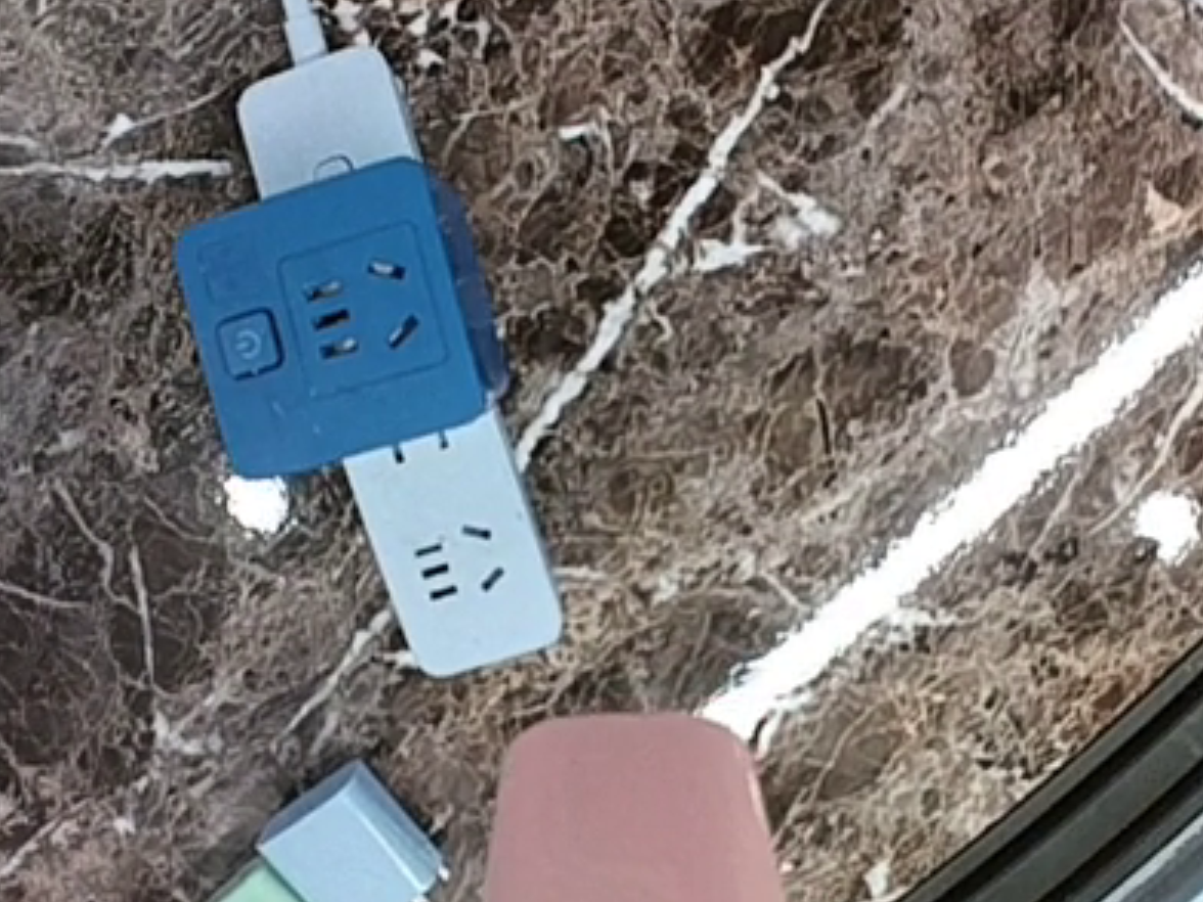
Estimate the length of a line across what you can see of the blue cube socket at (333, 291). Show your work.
Real size ≈ 5.8 cm
Endpoints: (301, 187), (380, 445)
Apparent size = √((380 - 301)² + (445 - 187)²) = 270 px
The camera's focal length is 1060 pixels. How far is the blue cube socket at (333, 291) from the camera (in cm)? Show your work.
Depth = focal length · real size / apparent size = 1060 · 5.8 / 270 = 22.8 cm
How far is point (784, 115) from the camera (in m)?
0.29
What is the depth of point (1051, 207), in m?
0.30
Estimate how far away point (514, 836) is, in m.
0.09
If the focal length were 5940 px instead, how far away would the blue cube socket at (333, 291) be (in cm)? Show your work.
Depth = focal length · real size / apparent size = 5940 · 5.8 / 270 = 127.6 cm
